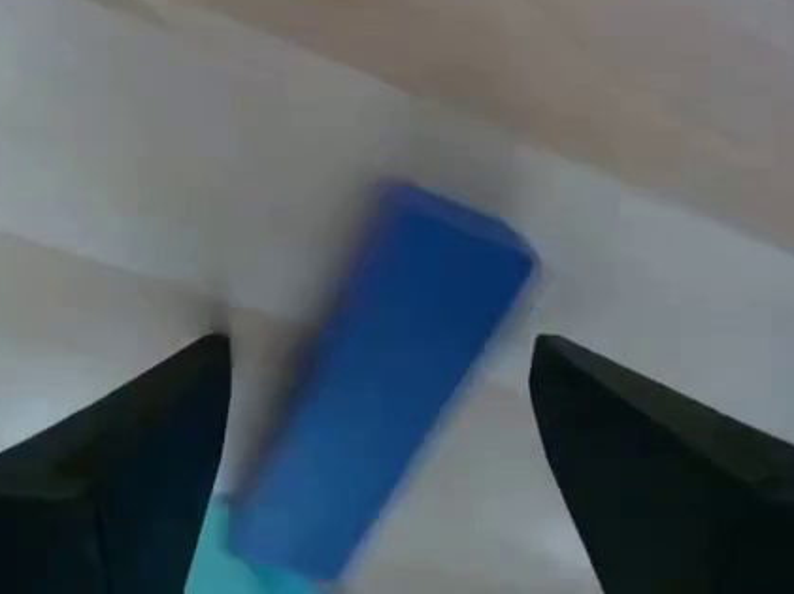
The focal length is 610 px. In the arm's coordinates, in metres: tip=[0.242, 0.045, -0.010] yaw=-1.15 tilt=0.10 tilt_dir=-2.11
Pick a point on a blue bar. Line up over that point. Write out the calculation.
Blue bar: at (385, 378)
Spot straight below the gripper: (381, 361)
Gap right in the picture ≈ 0.001 m
Gap up in the picture ≈ -0.003 m
Picture right, in the arm's axes = (cos(yaw), sin(yaw)) = (cos(-1.15), sin(-1.15)) = (0.408, -0.913)
Picture up, in the arm's axes = (-sin(yaw), cos(yaw)) = (0.913, 0.408)
Move = gap right * picture right + gap up * picture up = 0.001 * (0.408, -0.913) + (-0.003) * (0.913, 0.408) = (-0.002, -0.002) m
Goal = tip + move = (0.242, 0.045) + (-0.002, -0.002) = (0.240, 0.043) m
Length of the move = sqrt((-0.002)^2 + (-0.002)^2) = 0.003 m
Lined up to begin with (within 0.02 m)? 0.003 < 0.02, so yes
